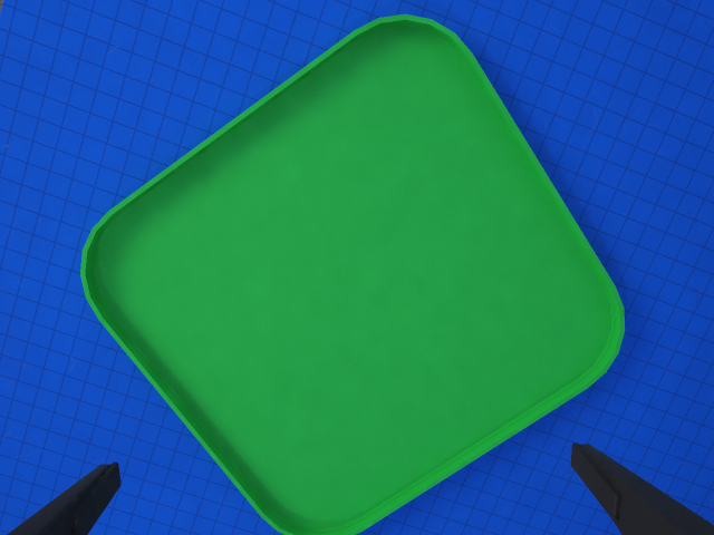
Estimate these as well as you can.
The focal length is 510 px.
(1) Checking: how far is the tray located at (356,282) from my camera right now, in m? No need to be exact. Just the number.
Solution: 0.27
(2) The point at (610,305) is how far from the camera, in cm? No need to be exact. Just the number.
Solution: 28
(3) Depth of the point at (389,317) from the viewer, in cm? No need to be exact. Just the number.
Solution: 28
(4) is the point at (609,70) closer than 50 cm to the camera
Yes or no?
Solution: Yes
